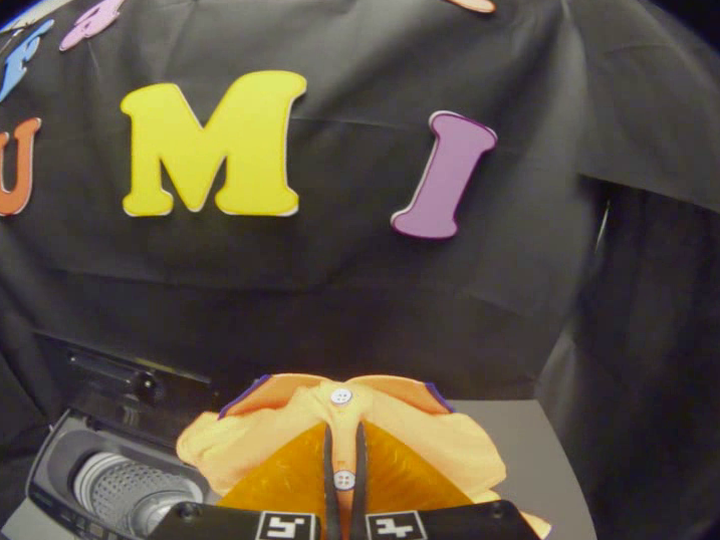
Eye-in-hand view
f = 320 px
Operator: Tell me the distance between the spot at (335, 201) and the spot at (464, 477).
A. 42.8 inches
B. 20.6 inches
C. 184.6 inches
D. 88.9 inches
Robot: B
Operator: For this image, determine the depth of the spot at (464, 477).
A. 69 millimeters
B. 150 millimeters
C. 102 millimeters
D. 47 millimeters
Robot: C
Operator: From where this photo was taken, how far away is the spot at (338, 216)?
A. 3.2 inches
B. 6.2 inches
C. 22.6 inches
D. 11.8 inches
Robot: C
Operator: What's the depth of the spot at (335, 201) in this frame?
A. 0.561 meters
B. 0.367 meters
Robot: A
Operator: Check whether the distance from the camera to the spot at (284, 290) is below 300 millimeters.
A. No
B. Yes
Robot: A
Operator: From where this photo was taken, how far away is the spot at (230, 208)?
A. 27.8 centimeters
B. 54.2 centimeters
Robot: B
